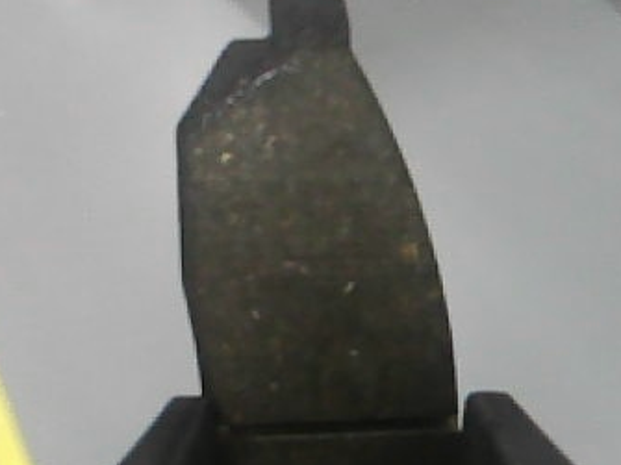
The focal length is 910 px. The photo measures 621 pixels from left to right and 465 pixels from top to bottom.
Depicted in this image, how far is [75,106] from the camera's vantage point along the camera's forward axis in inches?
88.41

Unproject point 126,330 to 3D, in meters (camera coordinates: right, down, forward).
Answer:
(-0.319, 0.172, 1.613)

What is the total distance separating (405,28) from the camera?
2453 mm

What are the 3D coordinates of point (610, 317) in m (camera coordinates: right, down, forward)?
(0.507, 0.145, 1.539)

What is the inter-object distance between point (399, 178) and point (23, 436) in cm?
143.0

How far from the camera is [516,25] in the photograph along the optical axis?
94.81 inches

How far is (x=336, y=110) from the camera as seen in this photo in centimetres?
13.6

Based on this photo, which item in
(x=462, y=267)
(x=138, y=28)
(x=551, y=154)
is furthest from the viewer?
(x=138, y=28)

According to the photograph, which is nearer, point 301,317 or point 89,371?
point 301,317

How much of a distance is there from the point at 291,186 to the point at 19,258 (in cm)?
176.5

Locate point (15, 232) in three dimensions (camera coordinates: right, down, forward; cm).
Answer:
(-58.9, 0.1, 186.4)

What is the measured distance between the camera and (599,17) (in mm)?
2409

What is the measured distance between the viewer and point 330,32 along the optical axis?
16.3 centimetres

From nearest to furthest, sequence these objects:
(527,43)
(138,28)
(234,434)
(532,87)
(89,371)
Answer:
(234,434) < (89,371) < (532,87) < (527,43) < (138,28)

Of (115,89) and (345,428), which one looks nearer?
(345,428)

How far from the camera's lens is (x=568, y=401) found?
55.41 inches

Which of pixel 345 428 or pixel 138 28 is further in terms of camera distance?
pixel 138 28

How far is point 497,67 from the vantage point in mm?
2244

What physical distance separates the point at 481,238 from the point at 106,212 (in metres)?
0.759

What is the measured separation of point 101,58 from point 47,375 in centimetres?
113.4

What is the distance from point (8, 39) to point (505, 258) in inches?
62.43

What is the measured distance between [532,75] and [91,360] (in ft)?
4.111

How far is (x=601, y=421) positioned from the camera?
1.372 metres
